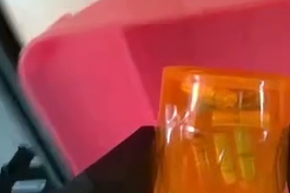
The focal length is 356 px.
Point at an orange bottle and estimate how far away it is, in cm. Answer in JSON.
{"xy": [222, 157], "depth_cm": 9.0}
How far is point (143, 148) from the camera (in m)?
0.087
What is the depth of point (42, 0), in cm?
16.7
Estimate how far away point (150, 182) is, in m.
0.090
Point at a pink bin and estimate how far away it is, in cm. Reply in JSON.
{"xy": [205, 26], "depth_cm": 16.3}
